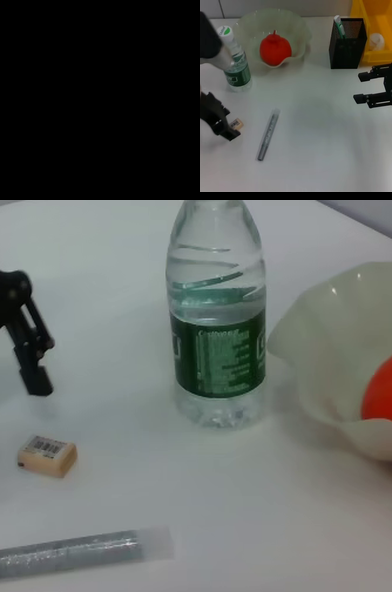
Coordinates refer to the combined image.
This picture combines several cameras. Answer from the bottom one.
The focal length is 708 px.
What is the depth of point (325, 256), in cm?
65.5
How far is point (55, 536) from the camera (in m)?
0.40
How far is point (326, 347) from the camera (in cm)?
48.0
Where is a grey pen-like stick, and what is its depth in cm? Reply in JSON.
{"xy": [51, 555], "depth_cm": 38.0}
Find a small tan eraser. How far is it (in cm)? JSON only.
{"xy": [47, 456], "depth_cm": 44.2}
